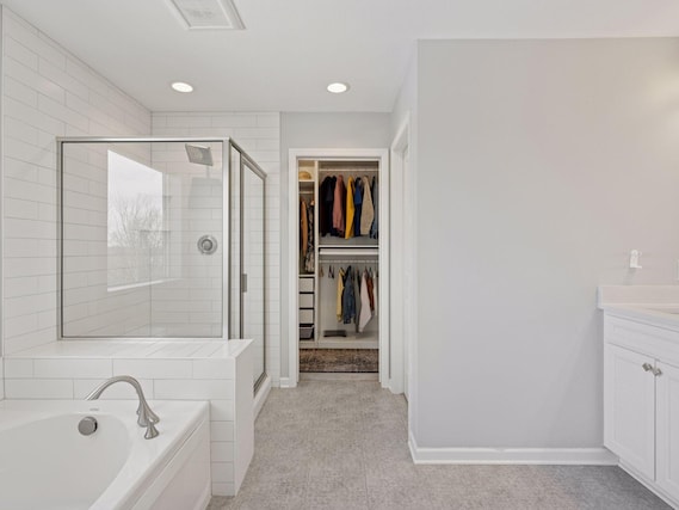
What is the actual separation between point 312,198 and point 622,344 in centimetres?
332

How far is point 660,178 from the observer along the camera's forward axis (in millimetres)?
2252

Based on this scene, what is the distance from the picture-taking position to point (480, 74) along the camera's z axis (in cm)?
225

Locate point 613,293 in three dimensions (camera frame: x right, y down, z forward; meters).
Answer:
(1.52, 0.21, 2.24)

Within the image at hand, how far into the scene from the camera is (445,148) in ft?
7.38

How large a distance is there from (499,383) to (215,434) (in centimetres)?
154

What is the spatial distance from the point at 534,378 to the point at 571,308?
1.44 feet

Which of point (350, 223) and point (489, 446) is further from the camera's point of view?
point (350, 223)

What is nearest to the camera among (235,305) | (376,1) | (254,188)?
(376,1)

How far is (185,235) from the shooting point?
7.92 feet

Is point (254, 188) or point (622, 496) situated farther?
point (254, 188)

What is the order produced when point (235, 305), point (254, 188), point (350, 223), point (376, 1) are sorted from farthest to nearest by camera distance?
point (350, 223)
point (254, 188)
point (235, 305)
point (376, 1)

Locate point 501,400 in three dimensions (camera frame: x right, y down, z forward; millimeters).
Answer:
(908, 815, 2255)

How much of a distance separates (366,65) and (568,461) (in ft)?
8.69

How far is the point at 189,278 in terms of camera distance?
2.42 metres

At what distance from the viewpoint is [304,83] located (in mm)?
2881

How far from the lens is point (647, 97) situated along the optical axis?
225 centimetres

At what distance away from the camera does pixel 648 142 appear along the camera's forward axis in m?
2.25

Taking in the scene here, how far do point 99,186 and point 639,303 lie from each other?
3204mm

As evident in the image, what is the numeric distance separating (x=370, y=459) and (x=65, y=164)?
96.6 inches

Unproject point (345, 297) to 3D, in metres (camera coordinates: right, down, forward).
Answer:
(0.07, 0.49, 4.58)

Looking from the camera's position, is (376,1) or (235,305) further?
(235,305)

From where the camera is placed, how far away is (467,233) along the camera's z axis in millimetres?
2258
